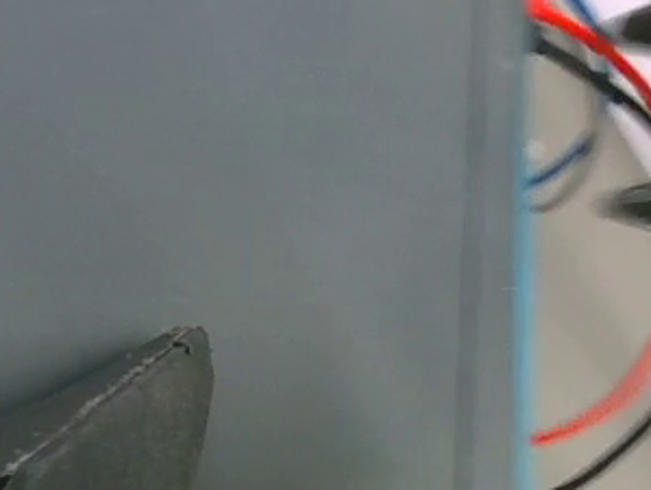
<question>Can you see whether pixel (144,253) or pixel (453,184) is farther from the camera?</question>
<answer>Pixel (453,184).</answer>
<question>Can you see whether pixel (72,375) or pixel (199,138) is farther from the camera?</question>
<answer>Pixel (199,138).</answer>
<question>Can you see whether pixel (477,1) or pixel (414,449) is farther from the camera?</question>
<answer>Pixel (477,1).</answer>
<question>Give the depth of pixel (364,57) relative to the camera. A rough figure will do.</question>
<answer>21 cm.</answer>
